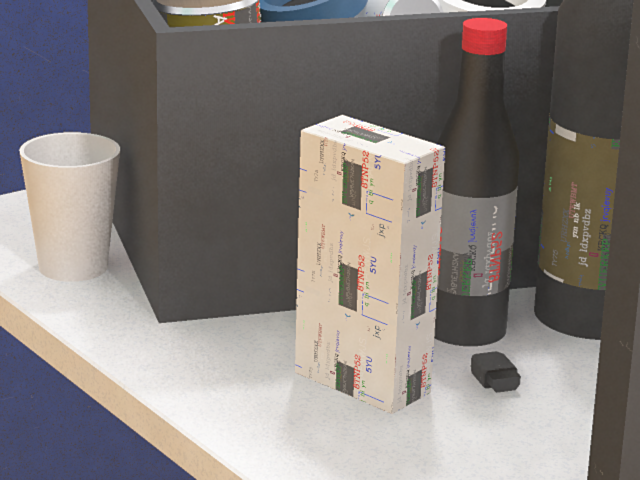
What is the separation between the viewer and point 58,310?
4.483 feet

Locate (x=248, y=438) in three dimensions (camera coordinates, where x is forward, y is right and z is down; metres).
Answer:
(1.199, -0.046, 0.128)

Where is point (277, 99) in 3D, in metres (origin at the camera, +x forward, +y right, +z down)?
(1.308, -0.030, -0.099)

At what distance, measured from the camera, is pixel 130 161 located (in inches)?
55.56

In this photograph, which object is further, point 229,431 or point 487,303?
point 487,303

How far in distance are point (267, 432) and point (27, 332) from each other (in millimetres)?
249

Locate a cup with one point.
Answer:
(71, 202)

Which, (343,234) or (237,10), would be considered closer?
(343,234)

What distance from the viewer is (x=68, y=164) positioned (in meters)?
1.437

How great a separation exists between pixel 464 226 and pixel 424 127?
0.094m

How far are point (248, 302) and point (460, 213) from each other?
0.179 m

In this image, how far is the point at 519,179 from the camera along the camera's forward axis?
1387 millimetres

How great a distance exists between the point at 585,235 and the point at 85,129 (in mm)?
706

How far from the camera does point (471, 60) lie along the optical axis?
1.265m

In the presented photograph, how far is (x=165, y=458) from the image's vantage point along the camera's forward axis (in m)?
2.083

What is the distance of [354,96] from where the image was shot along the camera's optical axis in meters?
1.323

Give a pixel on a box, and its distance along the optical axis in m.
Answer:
[368,261], 1.208 m

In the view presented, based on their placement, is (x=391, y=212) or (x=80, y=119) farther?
(x=80, y=119)

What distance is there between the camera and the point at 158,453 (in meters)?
2.074
